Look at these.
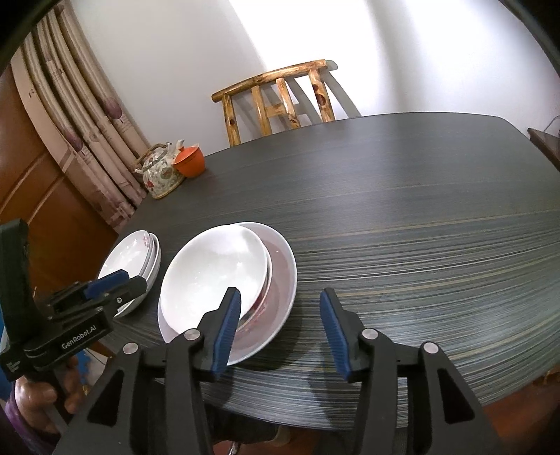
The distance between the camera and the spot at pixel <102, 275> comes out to 30.8 centimetres.
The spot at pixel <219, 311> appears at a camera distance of 9.4 centimetres.
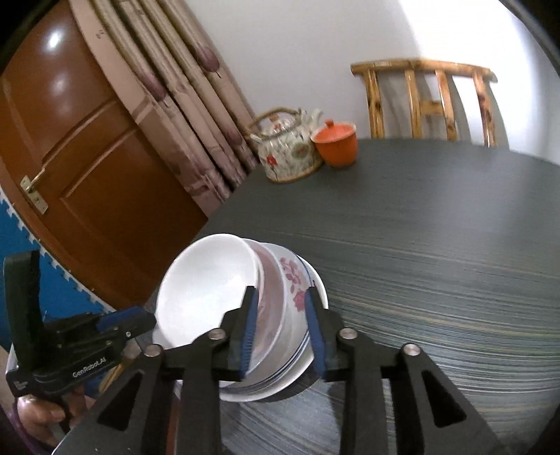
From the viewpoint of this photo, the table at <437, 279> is 17.4 centimetres away.
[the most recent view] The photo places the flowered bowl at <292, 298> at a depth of 15.8 centimetres.
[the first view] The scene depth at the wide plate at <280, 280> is 16.2 centimetres.
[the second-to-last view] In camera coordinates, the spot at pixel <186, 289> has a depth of 18.8 centimetres.
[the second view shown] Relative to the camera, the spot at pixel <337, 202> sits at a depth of 31.5 centimetres.
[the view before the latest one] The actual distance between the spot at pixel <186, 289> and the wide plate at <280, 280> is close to 9.6 centimetres.
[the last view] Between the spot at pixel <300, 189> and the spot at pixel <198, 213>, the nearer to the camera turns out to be the spot at pixel <300, 189>.
